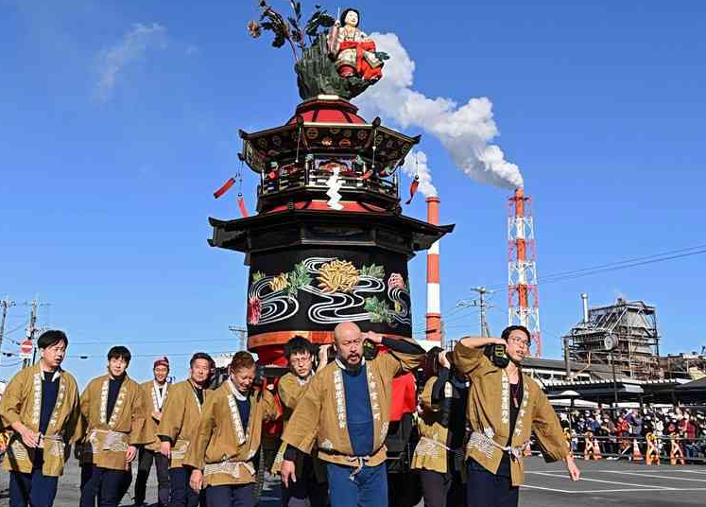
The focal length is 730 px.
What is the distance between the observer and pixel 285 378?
7.81 m

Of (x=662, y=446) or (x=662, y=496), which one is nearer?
(x=662, y=496)

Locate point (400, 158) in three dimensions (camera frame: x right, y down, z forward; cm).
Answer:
(117, -235, 1810)

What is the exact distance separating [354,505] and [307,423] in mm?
742

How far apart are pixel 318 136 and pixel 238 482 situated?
11.5m

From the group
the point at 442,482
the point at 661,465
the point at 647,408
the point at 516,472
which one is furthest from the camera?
the point at 647,408

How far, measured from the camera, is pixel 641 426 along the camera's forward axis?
998 inches

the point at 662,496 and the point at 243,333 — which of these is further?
the point at 243,333

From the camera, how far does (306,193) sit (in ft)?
54.5

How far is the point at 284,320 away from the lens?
1599cm

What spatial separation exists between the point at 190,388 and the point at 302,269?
7.89 meters

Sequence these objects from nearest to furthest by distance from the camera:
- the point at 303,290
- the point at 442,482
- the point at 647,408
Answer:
the point at 442,482 → the point at 303,290 → the point at 647,408

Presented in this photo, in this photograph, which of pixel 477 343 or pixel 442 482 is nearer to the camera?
pixel 477 343

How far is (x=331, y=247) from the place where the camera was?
16154 mm

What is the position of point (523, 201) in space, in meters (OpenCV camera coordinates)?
(16.49, -4.99, 71.08)

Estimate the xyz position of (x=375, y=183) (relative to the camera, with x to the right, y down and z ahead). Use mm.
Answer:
(532, -1632, 17206)

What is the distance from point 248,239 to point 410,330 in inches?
171

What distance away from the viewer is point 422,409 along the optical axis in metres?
7.73

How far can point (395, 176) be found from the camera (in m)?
18.0

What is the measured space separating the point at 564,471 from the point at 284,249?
30.7ft

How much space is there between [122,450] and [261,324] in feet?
25.9

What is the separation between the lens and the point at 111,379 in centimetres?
876

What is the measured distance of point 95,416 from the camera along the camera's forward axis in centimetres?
860
